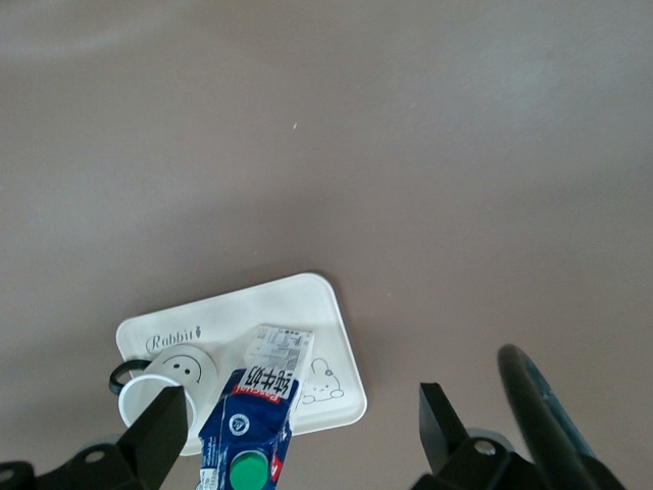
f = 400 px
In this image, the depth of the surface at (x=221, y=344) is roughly 530 mm.
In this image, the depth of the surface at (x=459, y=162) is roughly 450 mm.
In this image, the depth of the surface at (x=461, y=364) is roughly 509 mm.
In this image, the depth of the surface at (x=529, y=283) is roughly 476 mm.
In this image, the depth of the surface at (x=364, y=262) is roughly 488 mm.
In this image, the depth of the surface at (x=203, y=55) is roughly 447 mm.
